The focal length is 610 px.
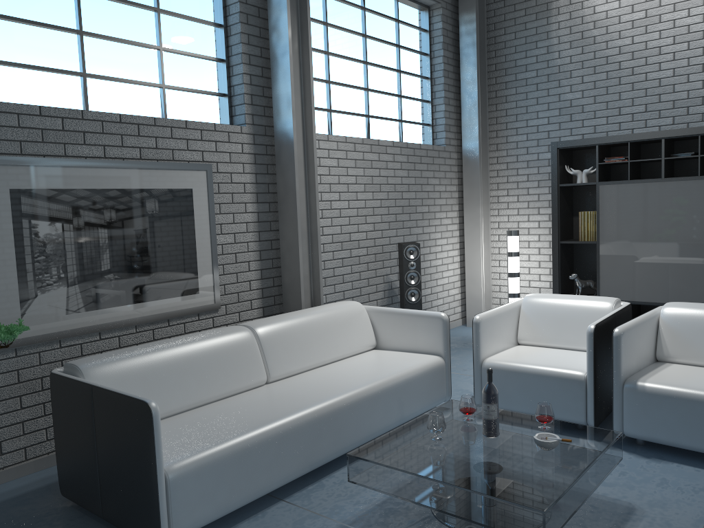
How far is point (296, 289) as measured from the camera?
4.53 metres

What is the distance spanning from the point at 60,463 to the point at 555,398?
269 centimetres

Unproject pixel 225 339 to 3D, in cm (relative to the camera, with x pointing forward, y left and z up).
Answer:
(343, 71, -43)

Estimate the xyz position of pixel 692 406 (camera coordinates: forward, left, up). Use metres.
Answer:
(3.09, -1.73, -0.72)

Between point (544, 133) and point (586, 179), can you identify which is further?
point (544, 133)

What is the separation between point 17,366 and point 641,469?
3297 mm

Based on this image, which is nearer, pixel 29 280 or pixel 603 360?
pixel 29 280

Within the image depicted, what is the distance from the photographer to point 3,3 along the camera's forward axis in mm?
3357

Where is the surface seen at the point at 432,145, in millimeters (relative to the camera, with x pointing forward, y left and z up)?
(6382, -838, 1241)

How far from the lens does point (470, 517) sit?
7.63 feet

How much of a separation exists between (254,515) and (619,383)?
6.72ft

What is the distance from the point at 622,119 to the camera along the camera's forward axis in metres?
5.89

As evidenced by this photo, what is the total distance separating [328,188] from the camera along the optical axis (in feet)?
16.9

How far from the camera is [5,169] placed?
3191 millimetres

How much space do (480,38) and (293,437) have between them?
522cm

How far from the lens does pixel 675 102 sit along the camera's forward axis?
5591mm

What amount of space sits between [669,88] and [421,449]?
461 centimetres

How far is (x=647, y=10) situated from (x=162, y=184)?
4.71 meters

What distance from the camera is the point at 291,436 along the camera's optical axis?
115 inches

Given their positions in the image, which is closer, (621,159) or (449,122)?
(621,159)

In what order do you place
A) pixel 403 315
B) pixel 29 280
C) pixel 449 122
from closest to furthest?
pixel 29 280, pixel 403 315, pixel 449 122

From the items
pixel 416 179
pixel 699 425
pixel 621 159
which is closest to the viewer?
pixel 699 425

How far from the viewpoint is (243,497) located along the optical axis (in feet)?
8.87
